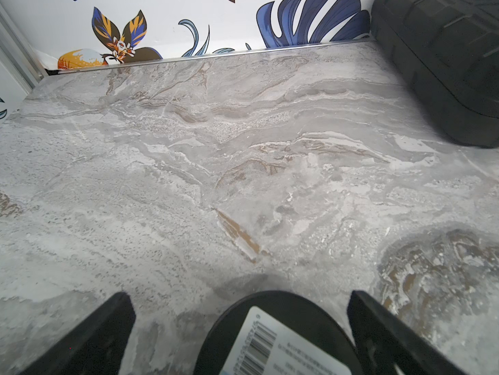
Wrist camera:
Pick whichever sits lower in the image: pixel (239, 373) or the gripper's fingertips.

pixel (239, 373)

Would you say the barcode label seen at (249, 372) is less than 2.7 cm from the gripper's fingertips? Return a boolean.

false

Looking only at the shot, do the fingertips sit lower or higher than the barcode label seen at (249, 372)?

higher

